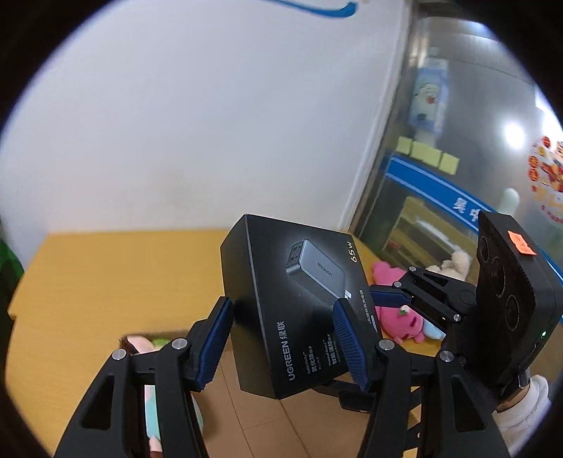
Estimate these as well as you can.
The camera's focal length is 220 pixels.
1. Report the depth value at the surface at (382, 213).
~37.1 inches
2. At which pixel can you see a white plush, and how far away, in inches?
(453, 260), 22.0 inches
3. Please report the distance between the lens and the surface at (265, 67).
~19.6 inches
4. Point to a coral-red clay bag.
I can't spot any coral-red clay bag.
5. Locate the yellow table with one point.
(105, 274)
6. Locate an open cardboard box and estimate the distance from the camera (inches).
(260, 409), 11.6 inches
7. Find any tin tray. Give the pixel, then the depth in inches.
I'd need a view that shows the tin tray, and this one doesn't.
